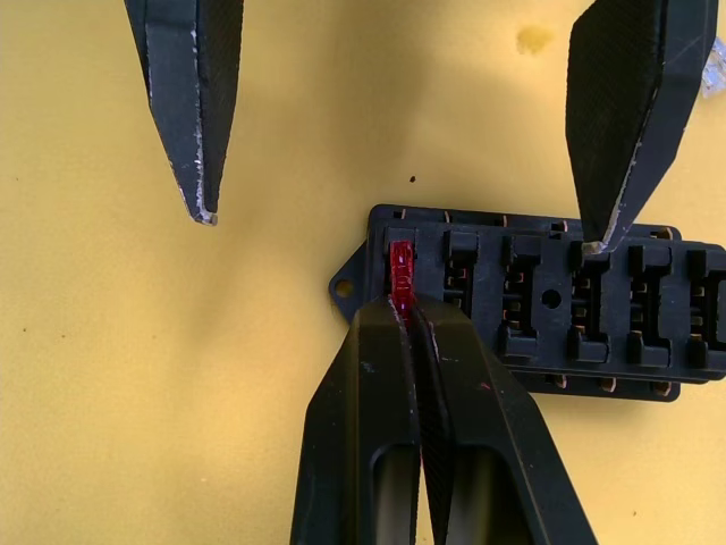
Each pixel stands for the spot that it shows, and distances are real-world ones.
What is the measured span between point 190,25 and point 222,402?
9.3 centimetres

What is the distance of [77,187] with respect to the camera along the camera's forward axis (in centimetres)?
12.5

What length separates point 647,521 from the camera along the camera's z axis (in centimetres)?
13.3

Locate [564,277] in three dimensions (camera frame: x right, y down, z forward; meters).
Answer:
(0.051, 0.001, 0.112)

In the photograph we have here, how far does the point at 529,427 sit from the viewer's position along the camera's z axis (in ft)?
0.202

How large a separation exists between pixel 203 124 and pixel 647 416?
14.7 cm

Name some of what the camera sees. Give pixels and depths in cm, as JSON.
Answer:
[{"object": "red fuse", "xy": [401, 269], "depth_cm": 10.4}, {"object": "fuse box", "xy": [546, 301], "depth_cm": 11.3}]

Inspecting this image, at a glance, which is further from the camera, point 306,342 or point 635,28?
point 306,342

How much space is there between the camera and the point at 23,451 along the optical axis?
0.118 m

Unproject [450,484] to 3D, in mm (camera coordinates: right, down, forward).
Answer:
(12, 28, 60)

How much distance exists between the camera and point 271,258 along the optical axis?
0.424 feet

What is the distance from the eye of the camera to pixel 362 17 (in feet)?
0.457

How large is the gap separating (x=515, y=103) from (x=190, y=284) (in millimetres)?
115

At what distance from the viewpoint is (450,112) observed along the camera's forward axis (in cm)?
14.1

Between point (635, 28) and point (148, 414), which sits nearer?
point (635, 28)

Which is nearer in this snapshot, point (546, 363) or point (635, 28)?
point (635, 28)

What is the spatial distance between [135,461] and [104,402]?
0.059 ft

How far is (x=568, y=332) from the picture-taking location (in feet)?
0.363
